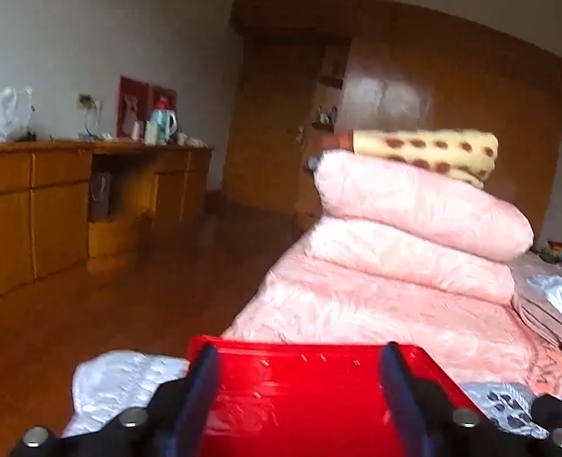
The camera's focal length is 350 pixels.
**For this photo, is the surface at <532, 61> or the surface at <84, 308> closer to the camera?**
The nearer one is the surface at <84, 308>.

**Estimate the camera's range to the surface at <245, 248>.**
I'd say 2.59 m.

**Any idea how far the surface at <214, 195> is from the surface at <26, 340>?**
Close to 3.06 m.

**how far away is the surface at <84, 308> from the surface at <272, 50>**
My estimate is 3.57 m.

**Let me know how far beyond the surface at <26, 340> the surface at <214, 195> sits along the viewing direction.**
The surface at <214, 195> sits 2.96 m further back.

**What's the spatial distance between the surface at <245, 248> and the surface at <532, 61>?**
About 3.45 m, straight-line.

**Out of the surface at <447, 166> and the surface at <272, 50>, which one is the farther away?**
The surface at <272, 50>.

